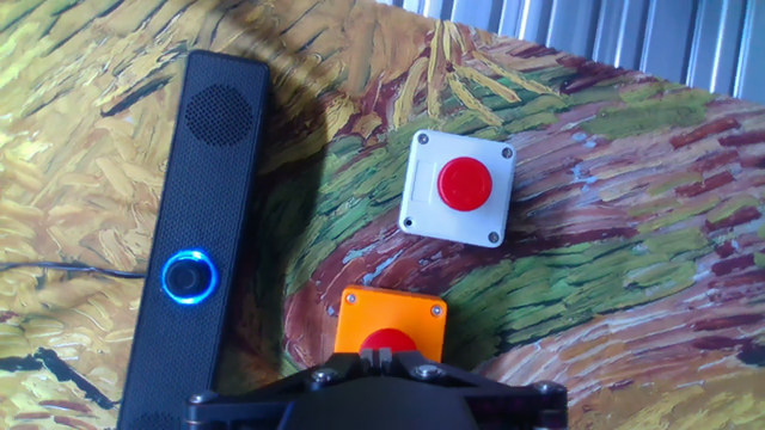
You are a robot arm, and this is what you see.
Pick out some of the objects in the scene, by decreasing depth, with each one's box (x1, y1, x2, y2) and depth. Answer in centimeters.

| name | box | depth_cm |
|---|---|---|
| black soundbar speaker | [118, 51, 269, 430] | 37.3 |
| orange box red button | [335, 285, 447, 362] | 36.0 |
| white box red button | [399, 130, 516, 247] | 33.3 |

